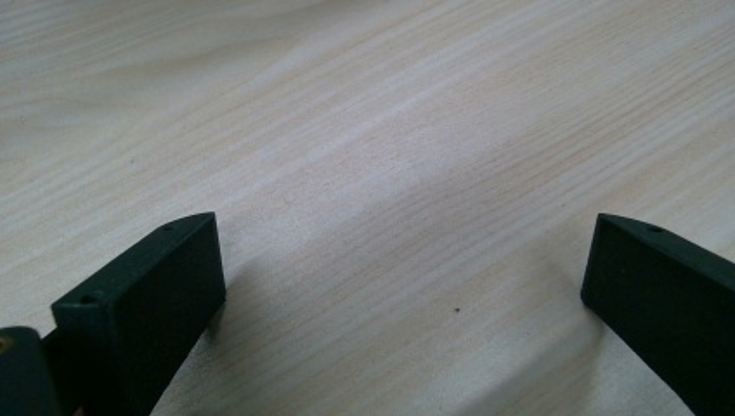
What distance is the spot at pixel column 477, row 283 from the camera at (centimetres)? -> 15.2cm.
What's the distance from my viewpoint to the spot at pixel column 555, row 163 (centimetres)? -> 17.8cm.
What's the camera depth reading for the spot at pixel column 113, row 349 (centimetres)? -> 6.7cm.
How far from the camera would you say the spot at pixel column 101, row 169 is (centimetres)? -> 17.6cm.
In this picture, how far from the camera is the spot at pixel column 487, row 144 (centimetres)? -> 18.2cm.
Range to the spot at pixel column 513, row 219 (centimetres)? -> 16.5cm.
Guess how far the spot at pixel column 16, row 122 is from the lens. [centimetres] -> 18.8cm.
